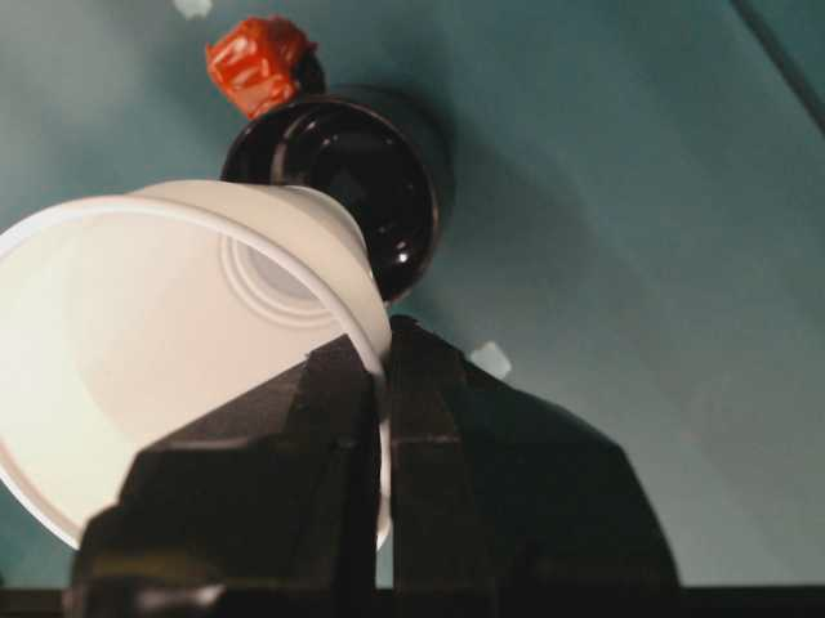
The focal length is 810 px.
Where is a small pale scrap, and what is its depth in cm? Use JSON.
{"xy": [487, 357], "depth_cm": 33.2}
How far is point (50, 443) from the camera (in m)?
0.138
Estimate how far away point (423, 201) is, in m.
0.297
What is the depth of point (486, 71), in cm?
29.2
